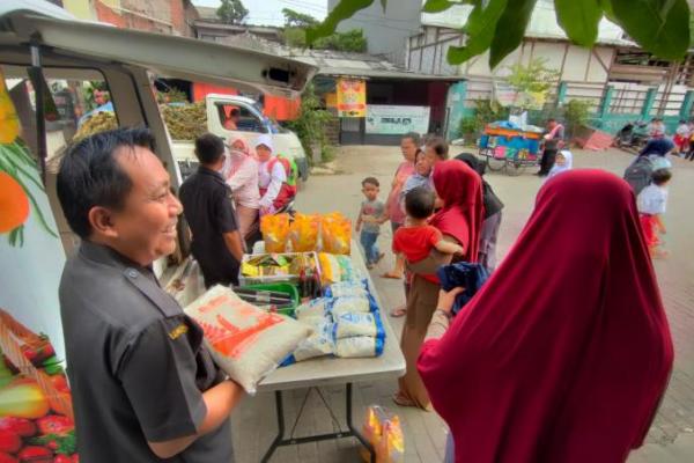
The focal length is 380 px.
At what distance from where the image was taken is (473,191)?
7.69 ft

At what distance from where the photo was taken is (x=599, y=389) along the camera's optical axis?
1.11 metres

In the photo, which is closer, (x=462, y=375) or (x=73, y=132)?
(x=462, y=375)

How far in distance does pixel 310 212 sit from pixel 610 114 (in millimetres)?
17124

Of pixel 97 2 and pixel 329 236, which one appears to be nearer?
pixel 329 236

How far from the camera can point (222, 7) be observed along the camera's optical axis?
35.5 meters

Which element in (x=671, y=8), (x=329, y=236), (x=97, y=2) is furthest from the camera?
(x=97, y=2)

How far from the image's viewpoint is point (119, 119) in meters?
3.01

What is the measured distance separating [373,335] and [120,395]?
1144 millimetres

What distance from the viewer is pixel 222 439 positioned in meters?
1.25

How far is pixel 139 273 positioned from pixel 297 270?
1.50m

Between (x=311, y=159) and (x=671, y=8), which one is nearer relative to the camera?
(x=671, y=8)

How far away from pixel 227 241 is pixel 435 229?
1421mm

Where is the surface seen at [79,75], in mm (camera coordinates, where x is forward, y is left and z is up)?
(2816, 2001, 1163)

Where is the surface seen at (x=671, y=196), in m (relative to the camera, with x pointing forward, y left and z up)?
(9.16, -7.89, 0.86)

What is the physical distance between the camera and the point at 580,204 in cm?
100

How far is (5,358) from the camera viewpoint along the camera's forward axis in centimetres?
116

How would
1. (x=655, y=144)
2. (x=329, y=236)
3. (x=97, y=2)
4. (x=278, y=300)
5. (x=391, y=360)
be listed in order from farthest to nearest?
(x=97, y=2)
(x=655, y=144)
(x=329, y=236)
(x=278, y=300)
(x=391, y=360)

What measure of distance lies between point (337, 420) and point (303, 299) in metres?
1.01

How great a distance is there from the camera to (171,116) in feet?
28.6

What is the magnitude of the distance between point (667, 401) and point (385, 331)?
261cm

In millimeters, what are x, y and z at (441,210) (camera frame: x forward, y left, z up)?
(2494, -624, 142)

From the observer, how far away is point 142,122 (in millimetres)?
2996
